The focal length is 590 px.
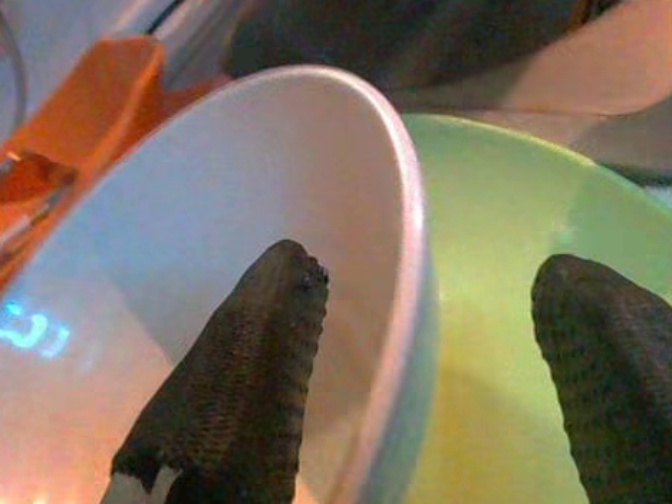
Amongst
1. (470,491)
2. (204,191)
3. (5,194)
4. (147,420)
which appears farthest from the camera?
(5,194)

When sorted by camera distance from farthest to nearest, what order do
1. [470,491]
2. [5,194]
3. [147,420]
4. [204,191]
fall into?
[5,194] → [204,191] → [470,491] → [147,420]

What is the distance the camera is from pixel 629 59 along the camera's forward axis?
0.581ft

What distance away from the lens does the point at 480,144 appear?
0.173m

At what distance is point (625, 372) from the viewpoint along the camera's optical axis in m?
0.068

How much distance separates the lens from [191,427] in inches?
2.53

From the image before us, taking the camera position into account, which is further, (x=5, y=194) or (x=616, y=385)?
(x=5, y=194)

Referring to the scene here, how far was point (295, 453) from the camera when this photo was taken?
0.077 meters

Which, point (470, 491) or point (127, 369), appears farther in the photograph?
point (127, 369)

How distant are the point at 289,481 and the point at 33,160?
37.3 cm

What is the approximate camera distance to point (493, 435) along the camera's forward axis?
0.131 meters

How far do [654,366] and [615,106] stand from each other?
12.7cm

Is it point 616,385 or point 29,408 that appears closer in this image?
point 616,385

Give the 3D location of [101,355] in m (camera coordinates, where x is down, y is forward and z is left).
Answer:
(0.031, 0.182, 0.070)

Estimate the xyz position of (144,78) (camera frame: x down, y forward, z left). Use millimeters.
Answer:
(-86, 290, 94)

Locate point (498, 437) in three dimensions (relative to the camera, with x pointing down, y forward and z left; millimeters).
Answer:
(42, 130, -37)

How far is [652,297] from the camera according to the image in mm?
77

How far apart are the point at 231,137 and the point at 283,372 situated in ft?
0.292

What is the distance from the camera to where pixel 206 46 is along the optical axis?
1.498ft

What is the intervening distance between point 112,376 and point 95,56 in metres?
0.258

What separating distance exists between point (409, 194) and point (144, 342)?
11.9cm

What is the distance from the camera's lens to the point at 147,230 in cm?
17.3

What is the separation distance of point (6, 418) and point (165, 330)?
0.048m
